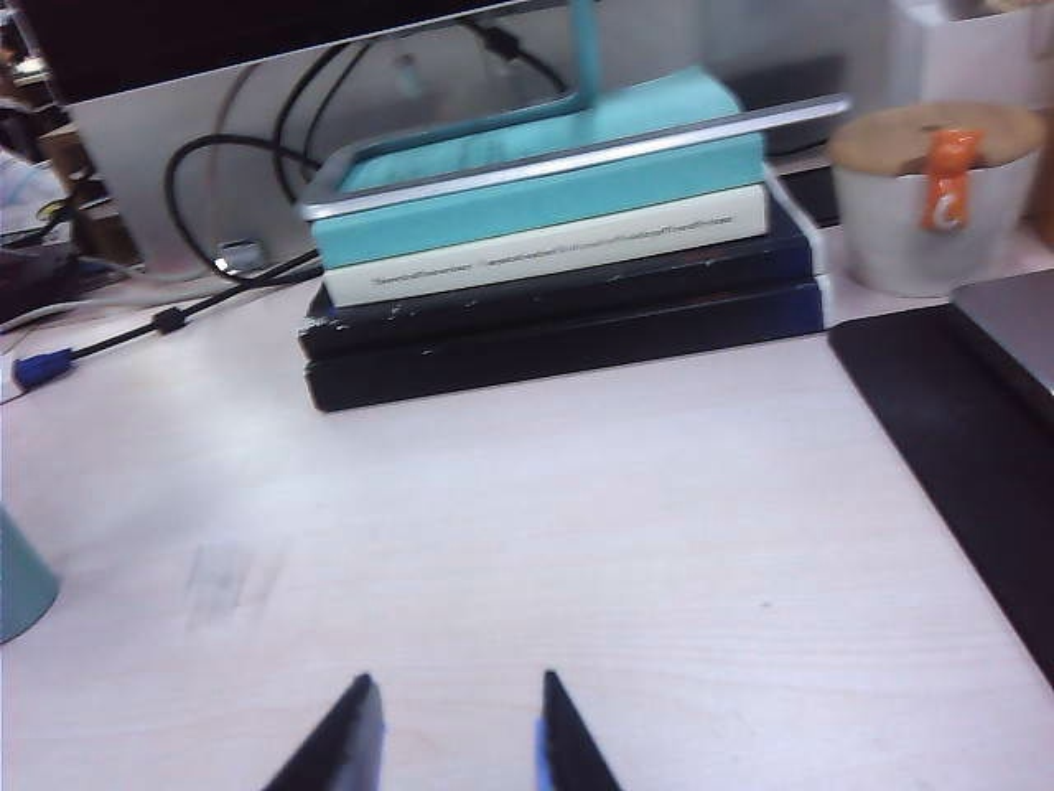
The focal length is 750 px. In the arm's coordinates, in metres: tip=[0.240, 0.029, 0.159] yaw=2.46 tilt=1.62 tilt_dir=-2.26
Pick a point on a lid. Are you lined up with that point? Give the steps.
Lid: pixel (883, 144)
Going straight down, the gripper lands: below the image
Error right in the image ≈ 0.179 m
Error up in the image ≈ 0.349 m
Image right, in the arm's axes = (cos(yaw), sin(yaw)) = (cos(2.46), sin(2.46)) = (-0.777, 0.630)
Image up, in the arm's axes = (-sin(yaw), cos(yaw)) = (-0.630, -0.777)
Move = error right × image right + error up × image up = 0.179 × (-0.777, 0.630) + 0.349 × (-0.630, -0.777) = (-0.359, -0.158) m
New position = tip + move = (0.240, 0.029) + (-0.359, -0.158) = (-0.119, -0.129) m
Length of the move = √((-0.359)² + (-0.158)²) = 0.392 m
Lined up (within 0.02 m)? 0.392 ≥ 0.02, so no
